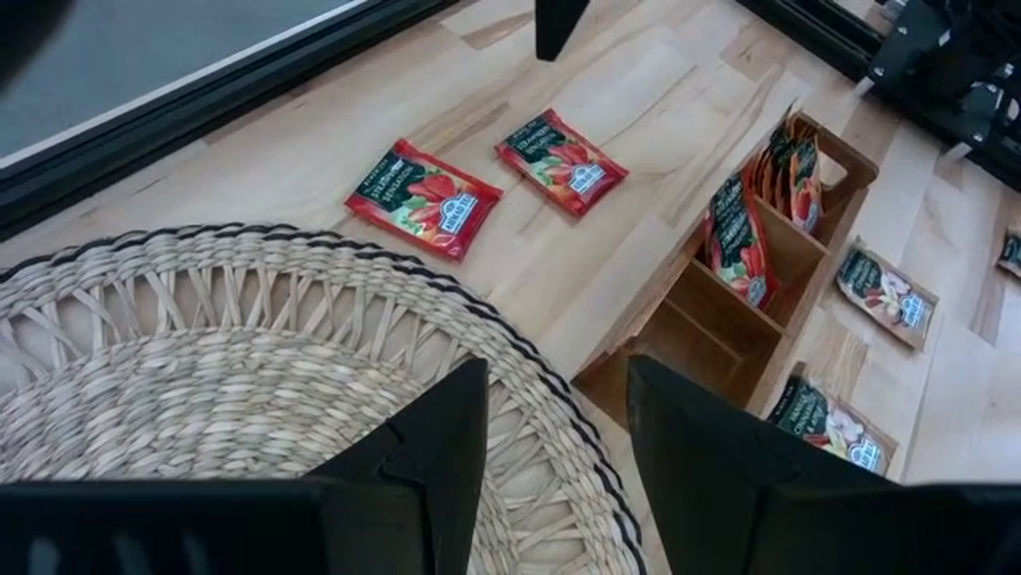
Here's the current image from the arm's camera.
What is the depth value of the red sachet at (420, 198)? ~31.1 cm
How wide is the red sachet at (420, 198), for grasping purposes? ~7.3 cm
